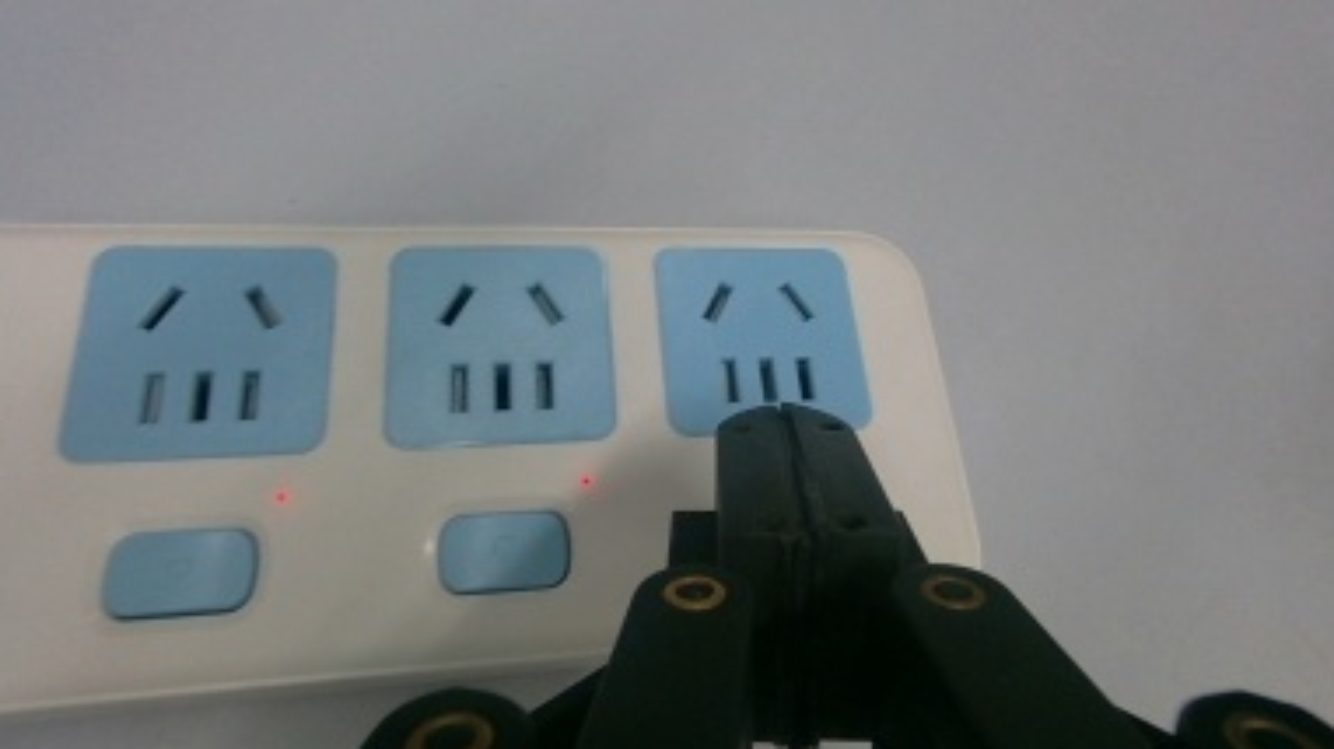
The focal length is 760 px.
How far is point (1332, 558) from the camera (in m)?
0.17
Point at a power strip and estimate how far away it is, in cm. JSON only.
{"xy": [337, 442], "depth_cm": 11.0}
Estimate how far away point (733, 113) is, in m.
0.18
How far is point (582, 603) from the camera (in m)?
0.11
